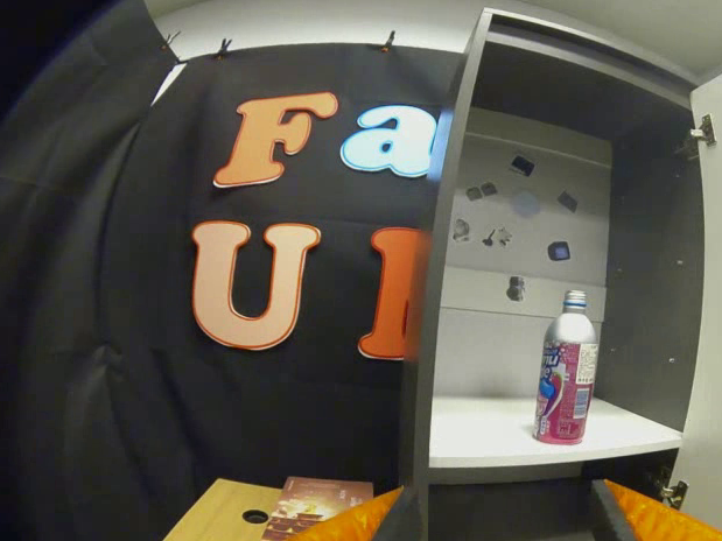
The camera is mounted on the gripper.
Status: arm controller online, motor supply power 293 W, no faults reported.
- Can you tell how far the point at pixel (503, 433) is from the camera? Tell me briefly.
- Estimated at 0.374 meters.
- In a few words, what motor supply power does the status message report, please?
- It reports 293 W.
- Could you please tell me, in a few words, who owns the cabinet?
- Sorry, the photo can't tell me that.
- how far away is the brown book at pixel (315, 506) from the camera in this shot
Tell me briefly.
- Somewhere near 0.497 meters.
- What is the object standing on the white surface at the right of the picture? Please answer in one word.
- Bottle
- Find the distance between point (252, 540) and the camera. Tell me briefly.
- 0.516 meters or so.
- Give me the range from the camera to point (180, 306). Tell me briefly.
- Depth: 0.837 meters.
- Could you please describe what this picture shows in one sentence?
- A robot's gripper camera looks at an open cabinet with a pink and silver bottle on its shelf, beside a black cloth backdrop decorated with large colourful letters.
